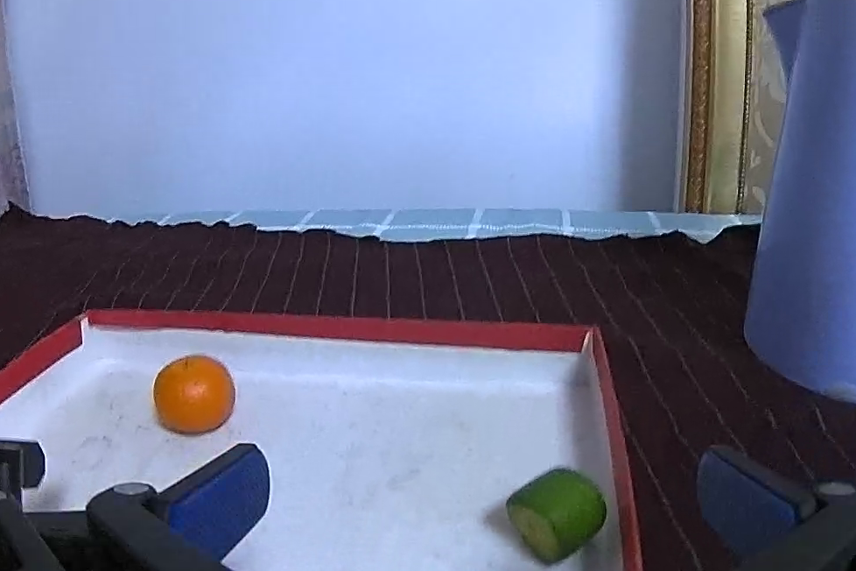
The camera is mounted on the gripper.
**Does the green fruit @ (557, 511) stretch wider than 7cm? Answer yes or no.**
no

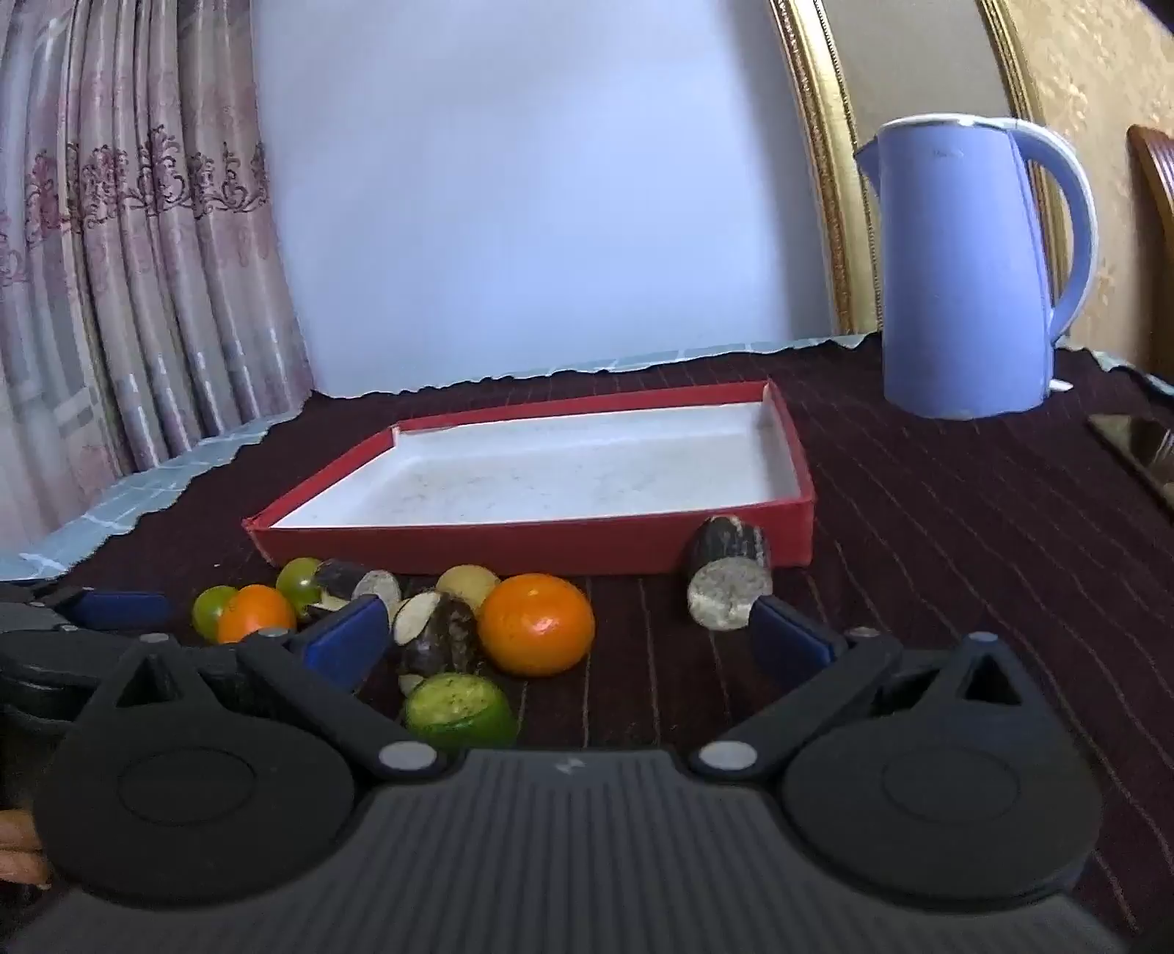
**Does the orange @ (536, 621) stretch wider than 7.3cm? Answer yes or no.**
no

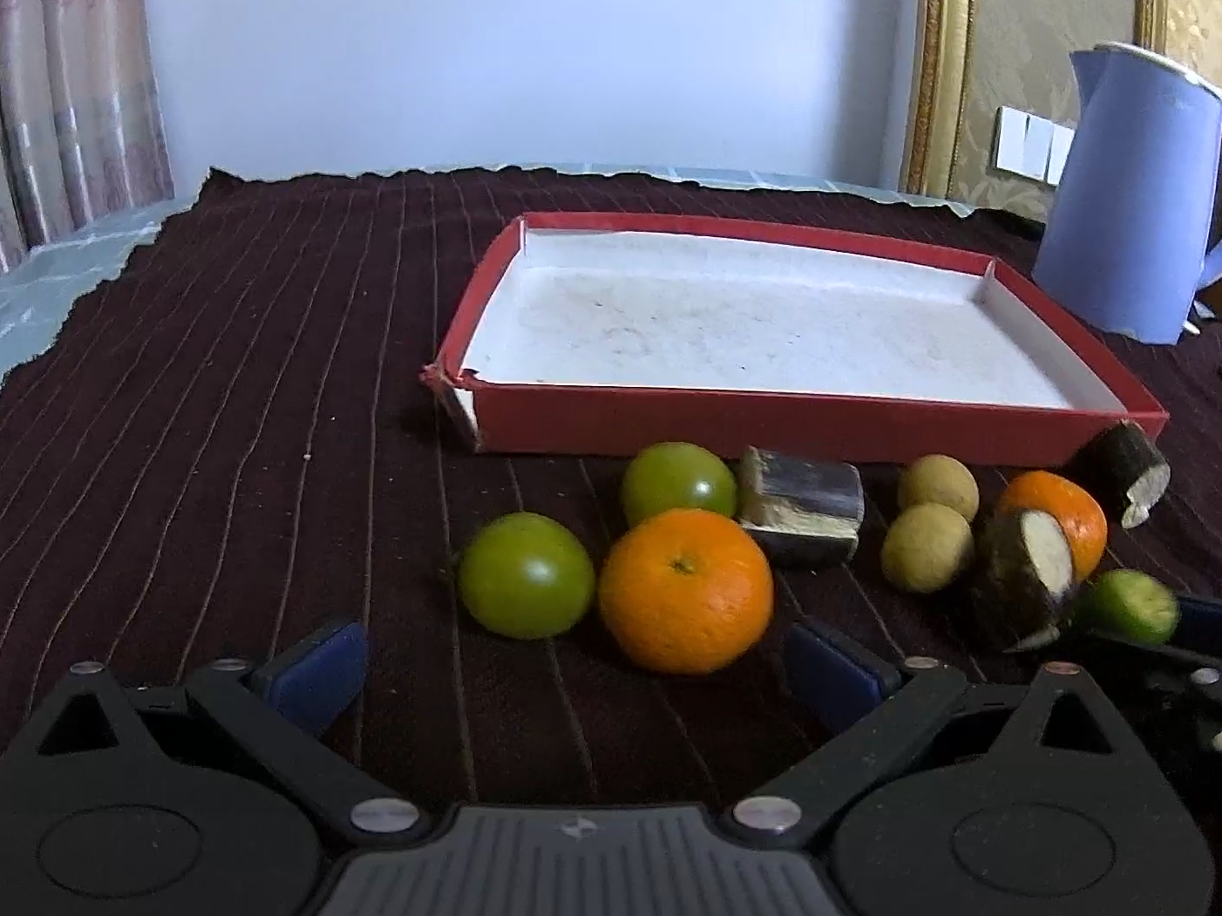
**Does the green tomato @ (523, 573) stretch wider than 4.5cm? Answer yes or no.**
no

